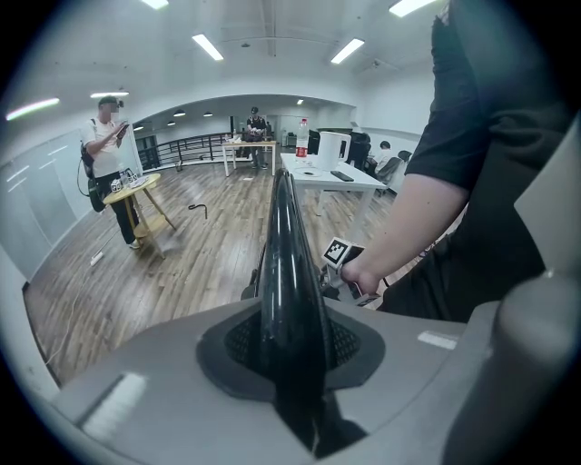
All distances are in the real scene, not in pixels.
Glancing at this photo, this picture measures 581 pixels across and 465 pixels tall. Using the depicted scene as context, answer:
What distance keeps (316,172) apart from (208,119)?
17.924 ft

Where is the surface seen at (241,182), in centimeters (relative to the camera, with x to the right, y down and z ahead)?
(-99.4, -98.6, 268.5)

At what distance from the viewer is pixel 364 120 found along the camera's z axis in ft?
10.00

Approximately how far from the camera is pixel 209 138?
3.56m

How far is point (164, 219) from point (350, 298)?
1.73 metres

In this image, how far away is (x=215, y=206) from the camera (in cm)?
188.7

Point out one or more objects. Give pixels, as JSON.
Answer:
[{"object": "glossy black back tube", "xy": [289, 262]}]

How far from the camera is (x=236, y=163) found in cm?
397.7

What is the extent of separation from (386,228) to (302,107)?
5.97 metres

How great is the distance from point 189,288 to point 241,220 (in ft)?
3.19

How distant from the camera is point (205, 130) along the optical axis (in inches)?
152.39

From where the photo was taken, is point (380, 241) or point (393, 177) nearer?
point (380, 241)

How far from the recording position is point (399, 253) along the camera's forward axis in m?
0.22

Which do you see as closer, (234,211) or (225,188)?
(234,211)

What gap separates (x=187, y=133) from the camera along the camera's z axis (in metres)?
3.75

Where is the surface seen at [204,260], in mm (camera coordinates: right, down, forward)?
(-784, 288, 1147)

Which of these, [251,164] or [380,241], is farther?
[251,164]

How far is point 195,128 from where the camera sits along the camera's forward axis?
373.1 cm
